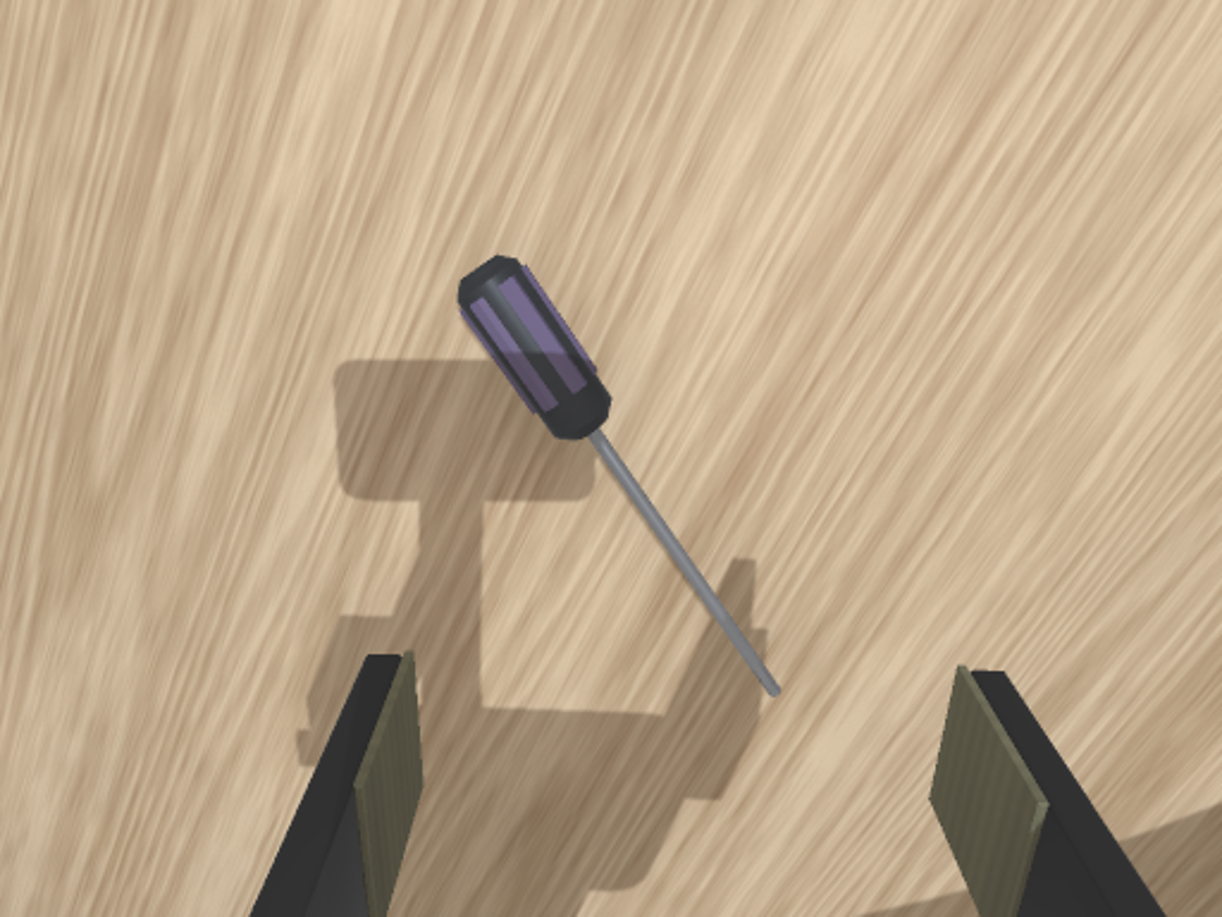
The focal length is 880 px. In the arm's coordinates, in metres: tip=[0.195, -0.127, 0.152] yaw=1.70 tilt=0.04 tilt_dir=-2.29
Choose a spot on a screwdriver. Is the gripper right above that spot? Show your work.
Screwdriver: at (569, 397)
Spot straight below the gripper: (664, 456)
Error right in the image ~ -0.022 m
Error up in the image ~ 0.018 m
Image right, in the arm's axes = (cos(yaw), sin(yaw)) = (cos(1.70), sin(1.70)) = (-0.129, 0.992)
Image up, in the arm's axes = (-sin(yaw), cos(yaw)) = (-0.992, -0.129)
Move = error right * image right + error up * image up = -0.022 * (-0.129, 0.992) + 0.018 * (-0.992, -0.129) = (-0.015, -0.024) m
Target = tip + move = (0.195, -0.127) + (-0.015, -0.024) = (0.180, -0.151) m
Distance to move = sqrt((-0.015)**2 + (-0.024)**2) = 0.028 m
Lined up (within 0.02 m)? 0.028 >= 0.02, so no
